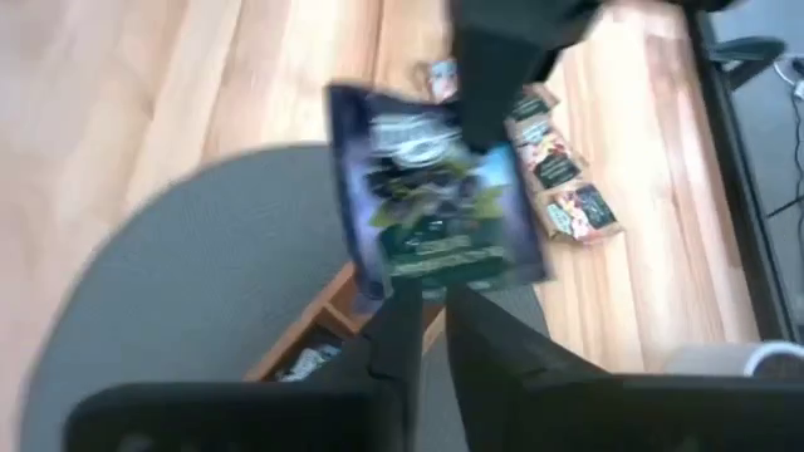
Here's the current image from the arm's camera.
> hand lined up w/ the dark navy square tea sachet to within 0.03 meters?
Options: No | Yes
Yes
